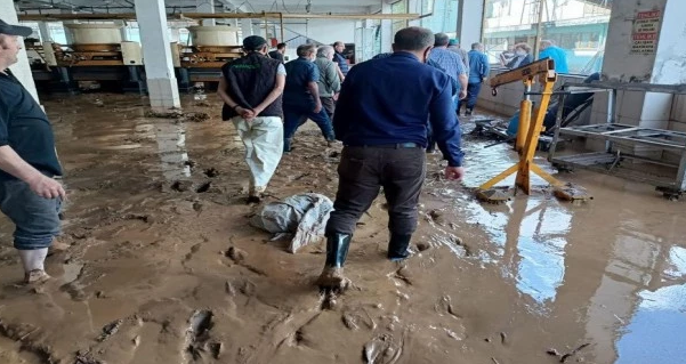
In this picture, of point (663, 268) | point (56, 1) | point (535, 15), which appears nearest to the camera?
point (663, 268)

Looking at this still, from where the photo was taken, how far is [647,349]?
7.02 ft

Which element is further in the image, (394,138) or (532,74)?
(532,74)

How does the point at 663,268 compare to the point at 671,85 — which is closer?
the point at 663,268

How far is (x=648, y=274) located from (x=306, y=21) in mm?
24826

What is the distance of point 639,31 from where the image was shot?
5143mm

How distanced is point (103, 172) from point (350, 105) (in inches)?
152

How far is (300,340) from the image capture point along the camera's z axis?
7.11 feet

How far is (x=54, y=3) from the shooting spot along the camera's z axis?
17.8m

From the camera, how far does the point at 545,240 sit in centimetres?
336

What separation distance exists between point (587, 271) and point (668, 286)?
1.44ft

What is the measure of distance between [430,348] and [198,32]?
12351 mm

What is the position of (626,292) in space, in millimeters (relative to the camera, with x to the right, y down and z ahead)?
(1694, 662, 2629)

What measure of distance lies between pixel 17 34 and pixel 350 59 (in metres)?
17.4

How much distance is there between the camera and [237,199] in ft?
13.8

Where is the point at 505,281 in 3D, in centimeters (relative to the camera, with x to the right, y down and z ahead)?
(101, 62, 275)

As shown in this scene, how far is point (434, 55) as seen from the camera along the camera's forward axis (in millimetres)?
5841

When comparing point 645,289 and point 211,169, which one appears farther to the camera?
point 211,169

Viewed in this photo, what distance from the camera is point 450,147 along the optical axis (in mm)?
2605

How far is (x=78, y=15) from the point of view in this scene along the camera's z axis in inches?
514

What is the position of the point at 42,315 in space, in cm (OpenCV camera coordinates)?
(-159, 71, 232)

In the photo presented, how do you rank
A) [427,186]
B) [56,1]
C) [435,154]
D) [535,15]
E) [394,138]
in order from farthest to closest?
[56,1] → [535,15] → [435,154] → [427,186] → [394,138]

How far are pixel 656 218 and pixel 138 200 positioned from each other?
4654 millimetres
